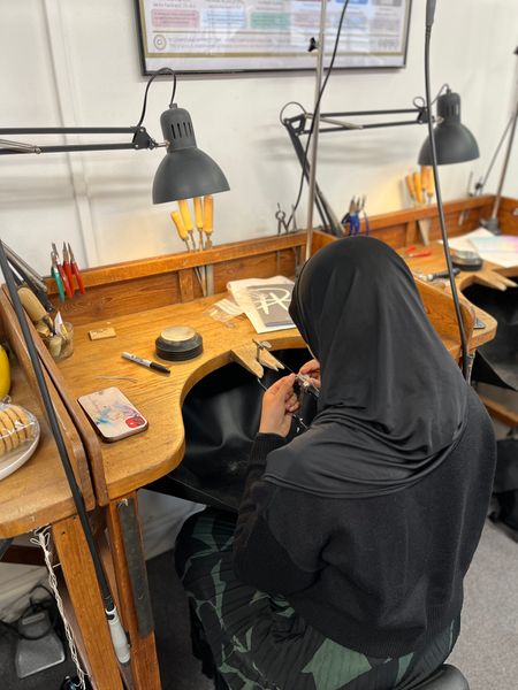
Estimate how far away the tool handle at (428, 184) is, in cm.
195.2
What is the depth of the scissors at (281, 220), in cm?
171.8
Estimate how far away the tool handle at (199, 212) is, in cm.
145.7
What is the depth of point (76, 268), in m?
1.31
